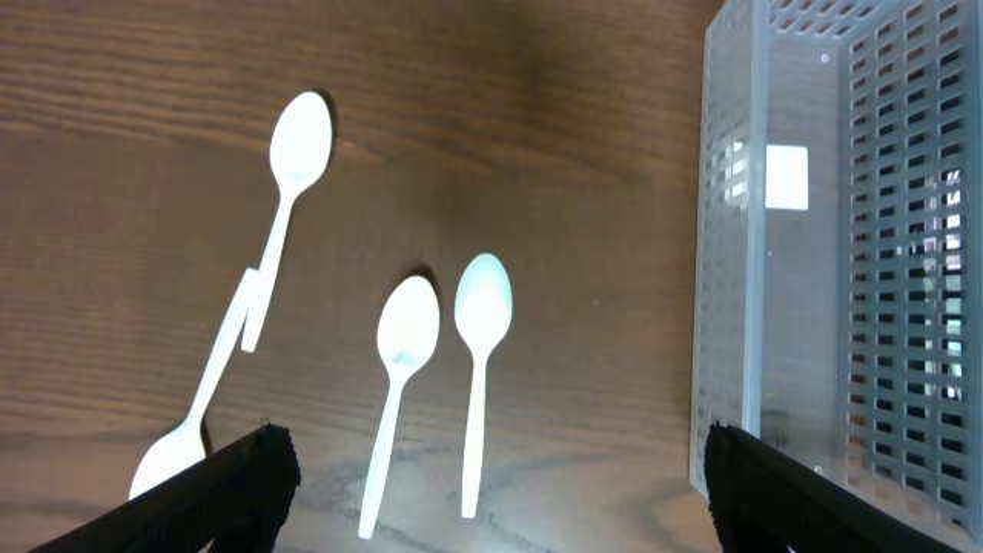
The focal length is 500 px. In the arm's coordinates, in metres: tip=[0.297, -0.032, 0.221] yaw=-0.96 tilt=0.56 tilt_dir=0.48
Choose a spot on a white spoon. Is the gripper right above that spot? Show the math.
White spoon: pixel (483, 304)
Spot straight below the gripper: (462, 362)
Error right in the image ≈ 0.013 m
Error up in the image ≈ 0.037 m
Image right, in the arm's axes = (cos(yaw), sin(yaw)) = (cos(-0.96), sin(-0.96)) = (0.574, -0.819)
Image up, in the arm's axes = (-sin(yaw), cos(yaw)) = (0.819, 0.574)
Move = error right × image right + error up × image up = 0.013 × (0.574, -0.819) + 0.037 × (0.819, 0.574) = (0.038, 0.011) m
Goal = tip + move = (0.297, -0.032) + (0.038, 0.011) = (0.335, -0.021) m
Length of the move = √(0.038² + 0.011²) = 0.040 m
Lined up (within 0.02 m)? 0.040 ≥ 0.02, so no
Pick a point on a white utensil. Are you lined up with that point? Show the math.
White utensil: pixel (175, 452)
Spot straight below the gripper: (462, 362)
Error right in the image ≈ -0.177 m
Error up in the image ≈ -0.057 m
Image right, in the arm's axes = (cos(yaw), sin(yaw)) = (cos(-0.96), sin(-0.96)) = (0.574, -0.819)
Image up, in the arm's axes = (-sin(yaw), cos(yaw)) = (0.819, 0.574)
Move = error right × image right + error up × image up = -0.177 × (0.574, -0.819) + (-0.057) × (0.819, 0.574) = (-0.148, 0.112) m
Goal = tip + move = (0.297, -0.032) + (-0.148, 0.112) = (0.149, 0.080) m
Length of the move = √((-0.148)² + 0.112²) = 0.186 m
Lined up (within 0.02 m)? 0.186 ≥ 0.02, so no
